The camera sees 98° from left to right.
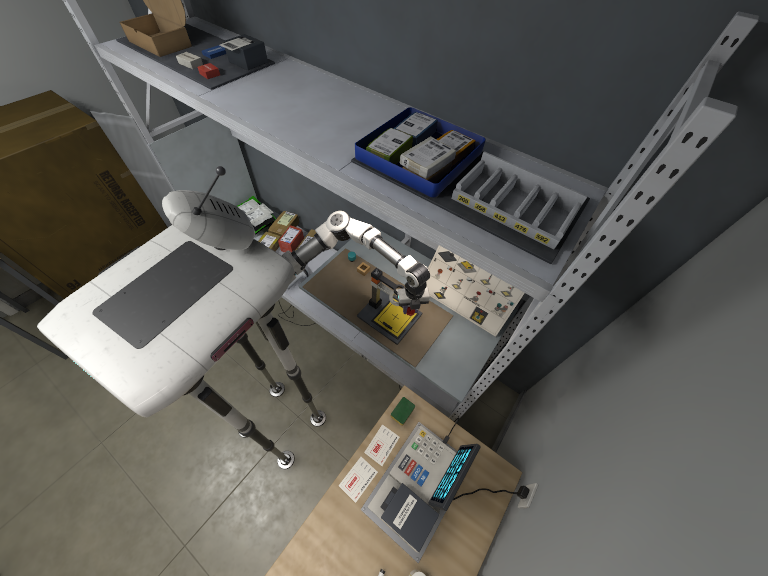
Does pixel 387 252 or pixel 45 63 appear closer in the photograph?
pixel 387 252

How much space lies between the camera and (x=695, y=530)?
0.500 metres

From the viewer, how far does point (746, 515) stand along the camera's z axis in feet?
1.459

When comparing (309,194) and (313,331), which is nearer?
(309,194)

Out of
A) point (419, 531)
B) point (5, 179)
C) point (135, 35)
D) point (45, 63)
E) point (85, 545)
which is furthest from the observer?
point (45, 63)

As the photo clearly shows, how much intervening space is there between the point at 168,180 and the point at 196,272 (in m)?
1.489

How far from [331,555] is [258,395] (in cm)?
123.1

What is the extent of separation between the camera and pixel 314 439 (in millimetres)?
2021

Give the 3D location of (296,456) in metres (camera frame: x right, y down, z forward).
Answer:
(-0.515, 0.991, 1.963)

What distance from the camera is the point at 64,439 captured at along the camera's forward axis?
6.423 ft

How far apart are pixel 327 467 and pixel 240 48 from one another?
82.22 inches

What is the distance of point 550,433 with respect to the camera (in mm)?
1304

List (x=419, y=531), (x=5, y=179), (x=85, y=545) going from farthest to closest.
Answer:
1. (x=85, y=545)
2. (x=5, y=179)
3. (x=419, y=531)

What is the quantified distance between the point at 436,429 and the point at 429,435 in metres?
0.067

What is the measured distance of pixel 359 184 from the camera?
992 millimetres

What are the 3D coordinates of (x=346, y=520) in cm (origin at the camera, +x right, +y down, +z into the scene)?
(-13.2, 82.0, 117.7)

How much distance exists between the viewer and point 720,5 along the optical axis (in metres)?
0.718

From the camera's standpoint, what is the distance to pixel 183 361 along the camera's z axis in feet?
2.520

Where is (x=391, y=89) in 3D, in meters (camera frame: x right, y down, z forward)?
(0.030, -0.794, 1.335)

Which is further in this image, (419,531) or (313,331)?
(313,331)

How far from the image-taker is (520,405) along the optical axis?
2.080 metres

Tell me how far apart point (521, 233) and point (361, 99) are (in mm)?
833

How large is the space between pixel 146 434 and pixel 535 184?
2.424 m
